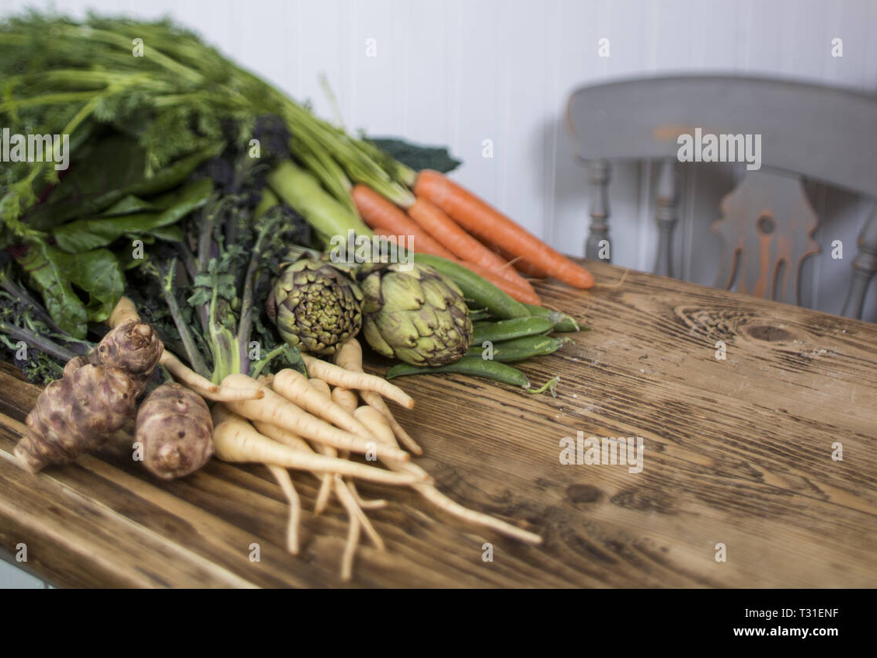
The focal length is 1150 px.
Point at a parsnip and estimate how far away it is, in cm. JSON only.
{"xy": [283, 455], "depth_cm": 71.0}
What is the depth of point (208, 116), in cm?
95.4
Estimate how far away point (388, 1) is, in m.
1.481
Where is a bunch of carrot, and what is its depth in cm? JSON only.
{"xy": [468, 235], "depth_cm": 108.1}
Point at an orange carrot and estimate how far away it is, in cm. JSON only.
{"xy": [495, 228], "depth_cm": 108.1}
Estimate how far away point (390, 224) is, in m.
1.061
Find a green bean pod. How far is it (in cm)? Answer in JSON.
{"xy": [467, 369], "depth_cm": 84.3}
